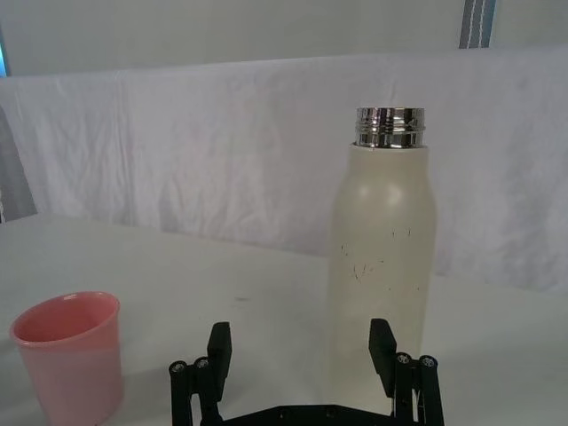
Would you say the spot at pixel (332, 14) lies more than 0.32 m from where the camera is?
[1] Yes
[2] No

[1] Yes

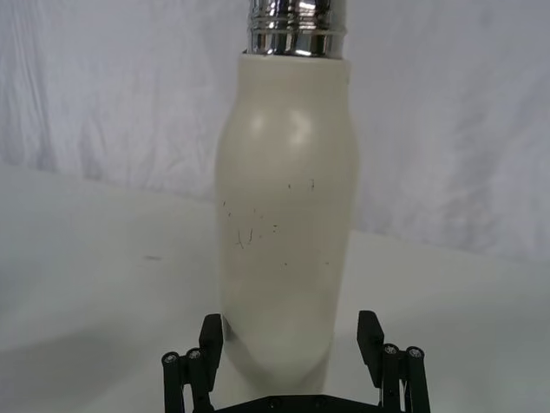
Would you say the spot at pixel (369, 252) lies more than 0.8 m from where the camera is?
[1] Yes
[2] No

[2] No

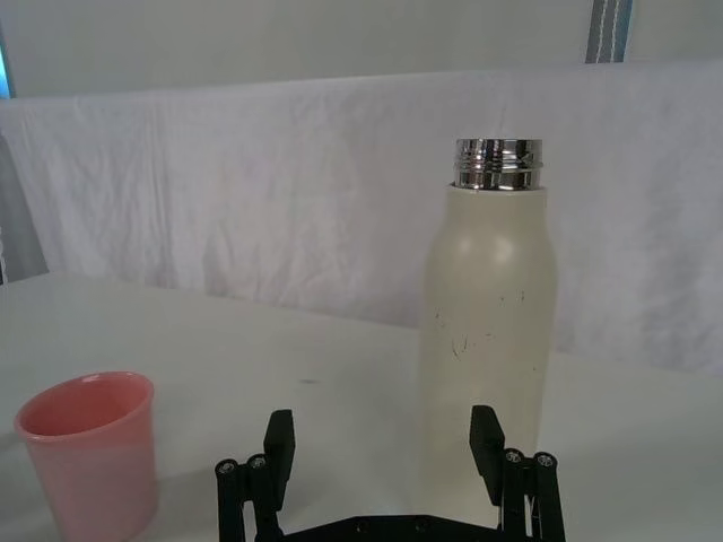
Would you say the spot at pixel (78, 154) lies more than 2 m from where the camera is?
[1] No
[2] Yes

[1] No

